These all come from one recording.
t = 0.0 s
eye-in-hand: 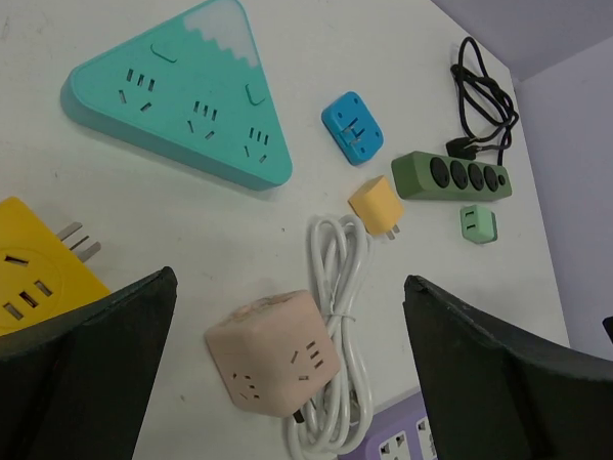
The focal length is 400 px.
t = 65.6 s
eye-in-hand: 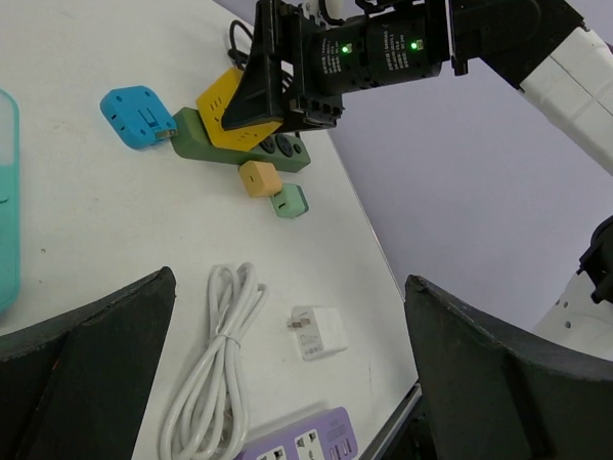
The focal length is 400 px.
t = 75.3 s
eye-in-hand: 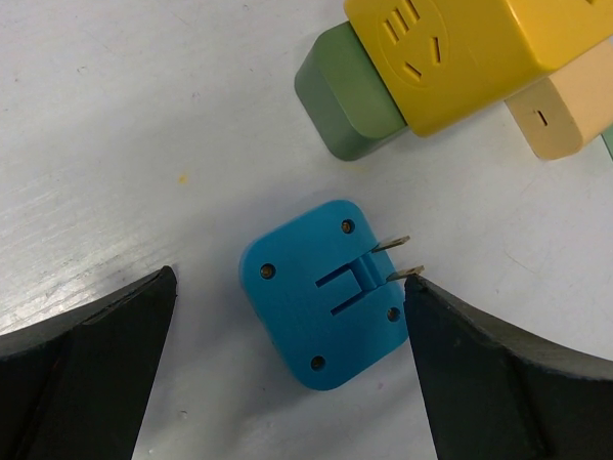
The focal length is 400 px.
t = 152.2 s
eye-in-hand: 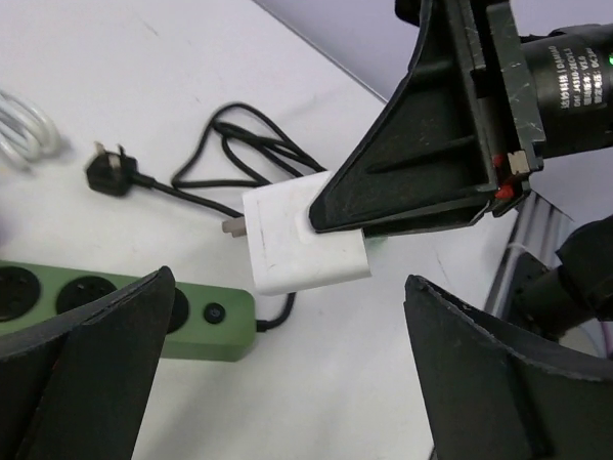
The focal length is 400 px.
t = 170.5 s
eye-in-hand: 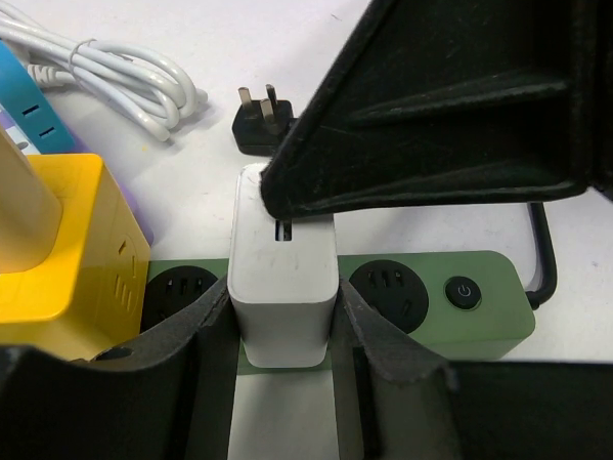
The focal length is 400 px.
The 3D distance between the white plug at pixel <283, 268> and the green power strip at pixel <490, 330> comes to 110mm.
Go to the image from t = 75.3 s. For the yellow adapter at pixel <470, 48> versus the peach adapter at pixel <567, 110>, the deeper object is the peach adapter.
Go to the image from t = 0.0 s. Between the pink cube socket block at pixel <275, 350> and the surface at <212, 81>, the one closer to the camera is the pink cube socket block at pixel <275, 350>.
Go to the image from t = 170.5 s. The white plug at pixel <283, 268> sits 113mm from the camera.
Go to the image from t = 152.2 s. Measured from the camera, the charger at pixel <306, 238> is 190mm away.
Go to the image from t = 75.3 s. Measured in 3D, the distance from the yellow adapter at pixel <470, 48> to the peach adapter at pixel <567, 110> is 97mm.
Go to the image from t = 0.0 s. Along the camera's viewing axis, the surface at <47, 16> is 241mm out.
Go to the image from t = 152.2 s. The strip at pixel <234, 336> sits 276mm from the camera.
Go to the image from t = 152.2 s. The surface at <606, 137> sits 180mm from the camera.
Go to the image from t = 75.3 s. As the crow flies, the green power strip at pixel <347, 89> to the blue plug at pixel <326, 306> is 81mm.
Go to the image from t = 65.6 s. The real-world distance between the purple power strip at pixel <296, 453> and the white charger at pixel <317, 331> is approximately 132mm.
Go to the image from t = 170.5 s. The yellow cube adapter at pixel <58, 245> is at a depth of 112mm.
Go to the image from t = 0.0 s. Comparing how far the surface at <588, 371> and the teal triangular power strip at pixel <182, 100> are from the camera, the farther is the teal triangular power strip at pixel <182, 100>.
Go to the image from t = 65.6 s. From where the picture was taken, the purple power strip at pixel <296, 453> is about 331mm away.
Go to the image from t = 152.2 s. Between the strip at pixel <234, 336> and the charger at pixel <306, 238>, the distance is 121mm.
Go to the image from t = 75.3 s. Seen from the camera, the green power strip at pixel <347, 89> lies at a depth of 146mm.
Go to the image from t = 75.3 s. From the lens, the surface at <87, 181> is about 149mm away.
